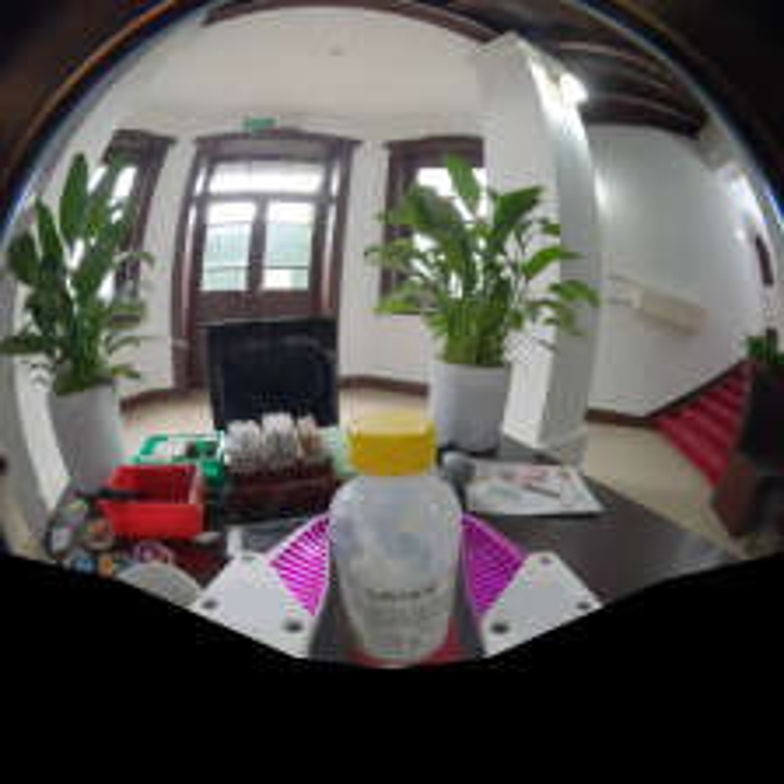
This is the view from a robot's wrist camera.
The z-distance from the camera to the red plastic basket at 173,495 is 31 centimetres.
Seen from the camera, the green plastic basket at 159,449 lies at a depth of 34 centimetres.
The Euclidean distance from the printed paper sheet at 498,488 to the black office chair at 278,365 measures 66 centimetres.
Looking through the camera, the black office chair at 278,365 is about 82 centimetres away.
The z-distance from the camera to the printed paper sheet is 42 centimetres.
